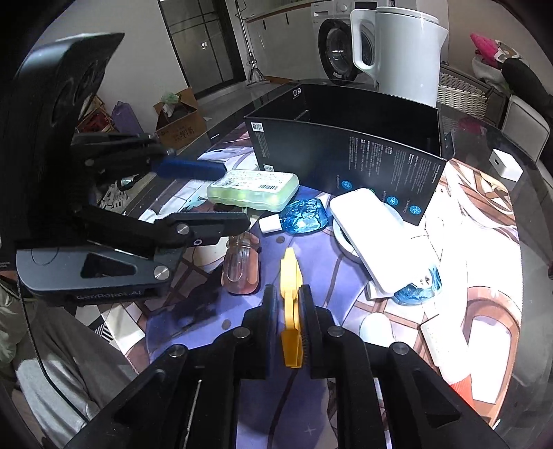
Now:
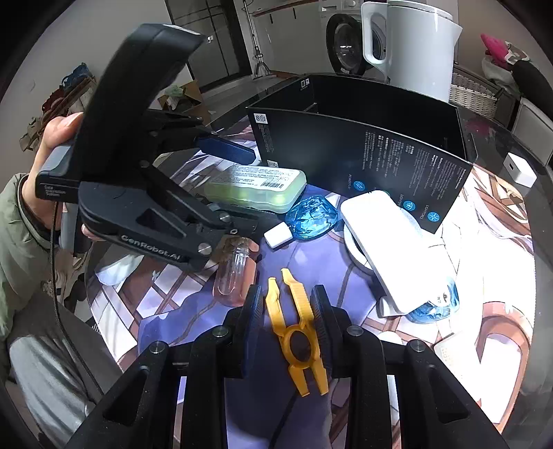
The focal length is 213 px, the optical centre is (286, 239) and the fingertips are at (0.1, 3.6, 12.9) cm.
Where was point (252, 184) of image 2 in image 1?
[250, 187]
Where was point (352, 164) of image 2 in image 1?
[339, 165]
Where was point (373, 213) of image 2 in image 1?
[359, 209]
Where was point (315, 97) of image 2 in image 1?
[306, 105]
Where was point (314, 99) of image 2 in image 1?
[306, 107]
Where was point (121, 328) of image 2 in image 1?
[129, 322]
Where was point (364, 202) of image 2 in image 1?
[350, 199]
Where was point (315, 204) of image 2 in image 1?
[306, 204]
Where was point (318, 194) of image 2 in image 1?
[309, 195]
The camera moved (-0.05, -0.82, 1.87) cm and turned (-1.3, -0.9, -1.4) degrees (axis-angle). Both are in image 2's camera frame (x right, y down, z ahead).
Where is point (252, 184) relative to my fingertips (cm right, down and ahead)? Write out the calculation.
Match in image 1: (250, 187)
Lens distortion: small
Corrected for the turn = (250, 187) rotated by (1.3, 0.9, 1.4) degrees = (255, 181)
Shift in x = 255 - 252 = 3 px, too small to triangulate
Depth ≈ 15.7 cm
Right of the camera ≈ -2.6 cm
Down from the camera ≈ -4.2 cm
From the fingertips = (right, down, depth) - fingertips = (-2.6, -4.2, 15.7) - (0.1, 3.6, 12.9) = (-2.7, -7.8, 2.8) cm
Between the fingers? no
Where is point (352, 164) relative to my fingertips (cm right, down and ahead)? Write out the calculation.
Match in image 1: (339, 165)
Lens distortion: small
Corrected for the turn = (339, 165) rotated by (1.3, 0.9, 1.4) degrees = (345, 161)
Shift in x = 345 - 352 = -7 px, too small to triangulate
Depth ≈ 14.2 cm
Right of the camera ≈ 4.8 cm
Down from the camera ≈ -5.5 cm
From the fingertips = (right, down, depth) - fingertips = (4.8, -5.5, 14.2) - (0.1, 3.6, 12.9) = (4.7, -9.1, 1.3) cm
Between the fingers? no
